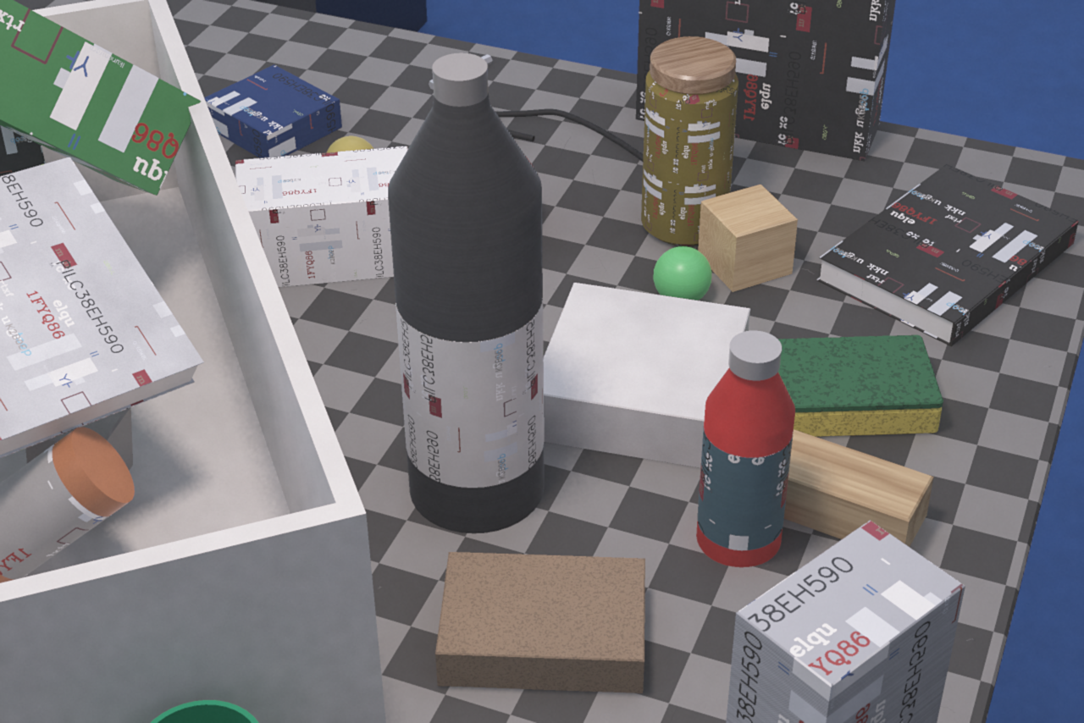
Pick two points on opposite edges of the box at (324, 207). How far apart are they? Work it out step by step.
Real size ~ 9.8 cm
Edges: (320, 153), (331, 282)
Size in the image = sqrt((331 - 320)**2 + (282 - 153)**2) = 129 px
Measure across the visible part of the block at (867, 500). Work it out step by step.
Real size ~ 8.8 cm
Edges: (788, 474), (923, 519)
Size in the image = sqrt((923 - 788)**2 + (519 - 474)**2) = 142 px
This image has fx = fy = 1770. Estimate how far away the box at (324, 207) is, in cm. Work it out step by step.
Depth = focal length * real size / size in the image = 1770 * 9.8 / 129 = 134.5 cm
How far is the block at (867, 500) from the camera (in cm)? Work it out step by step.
Depth = focal length * real size / size in the image = 1770 * 8.8 / 142 = 109.7 cm
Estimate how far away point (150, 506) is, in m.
1.138
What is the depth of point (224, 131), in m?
1.482
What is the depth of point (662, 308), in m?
1.232
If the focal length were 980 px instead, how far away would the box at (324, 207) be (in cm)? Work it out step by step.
Depth = focal length * real size / size in the image = 980 * 9.8 / 129 = 74.4 cm
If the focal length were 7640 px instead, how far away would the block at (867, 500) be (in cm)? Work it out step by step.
Depth = focal length * real size / size in the image = 7640 * 8.8 / 142 = 473.5 cm
